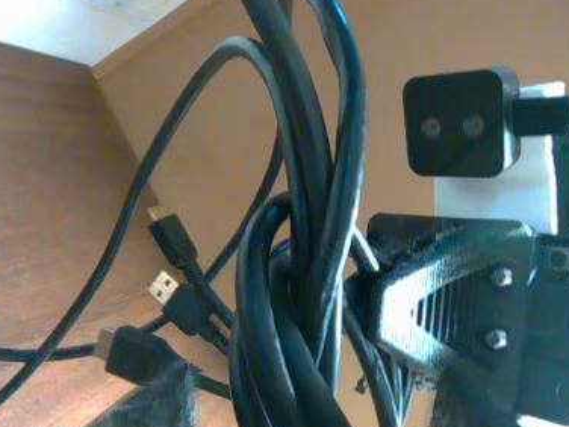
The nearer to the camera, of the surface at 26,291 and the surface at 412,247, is the surface at 412,247.
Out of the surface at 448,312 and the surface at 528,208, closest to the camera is the surface at 448,312.
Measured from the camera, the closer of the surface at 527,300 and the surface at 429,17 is the surface at 527,300.
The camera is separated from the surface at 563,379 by 16 centimeters.
